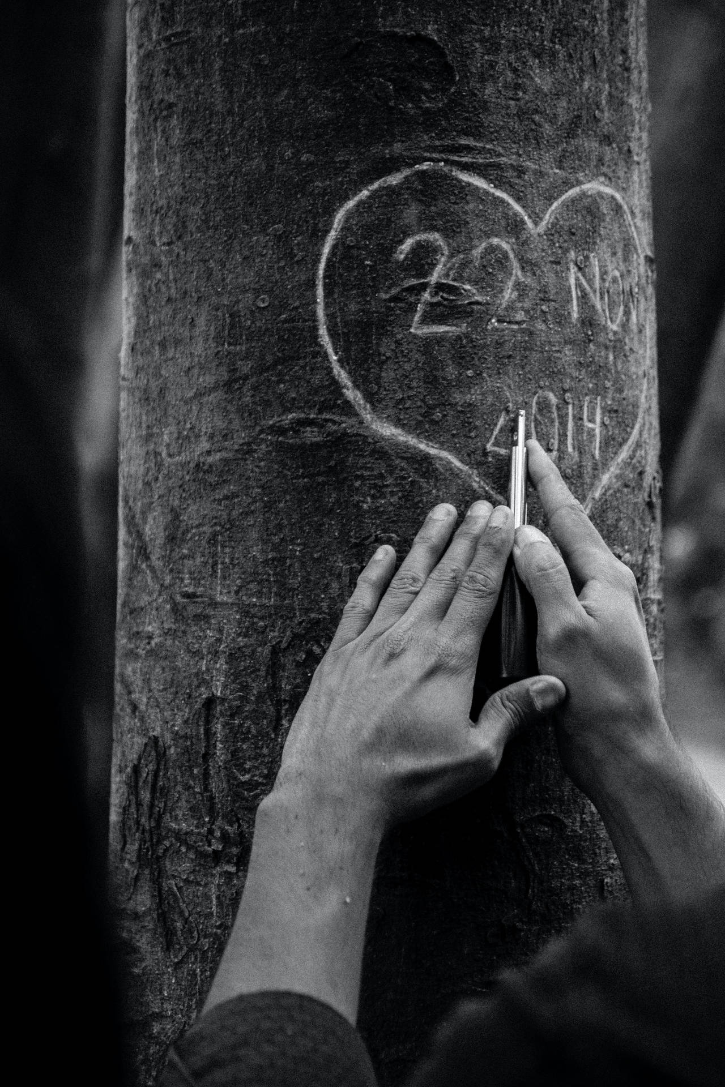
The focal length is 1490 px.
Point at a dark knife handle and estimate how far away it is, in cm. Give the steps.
Position in the image: (507, 640)
Edges: (474, 719), (512, 560)
Span in pixels = sqrt((512 - 474)**2 + (719 - 560)**2) = 163 px
Physical span ~ 9.0 cm
Distance from the camera = focal length * physical span / span in pixels = 1490 * 9.0 / 163 = 82.3 cm
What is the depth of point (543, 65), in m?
0.851
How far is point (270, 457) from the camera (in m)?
0.841
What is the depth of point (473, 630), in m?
0.806
